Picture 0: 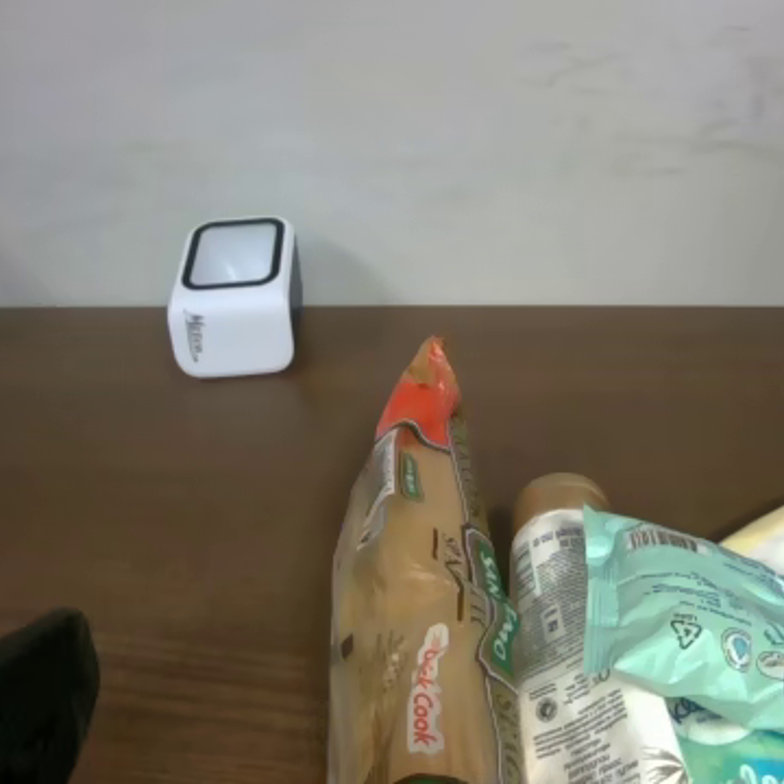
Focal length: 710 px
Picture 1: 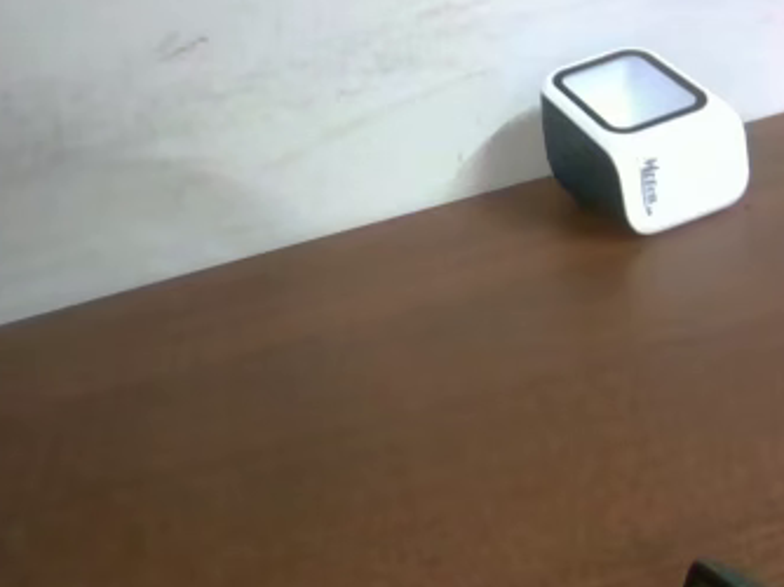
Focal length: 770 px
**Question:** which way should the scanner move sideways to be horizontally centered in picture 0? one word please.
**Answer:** Right

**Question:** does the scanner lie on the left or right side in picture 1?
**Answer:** Right

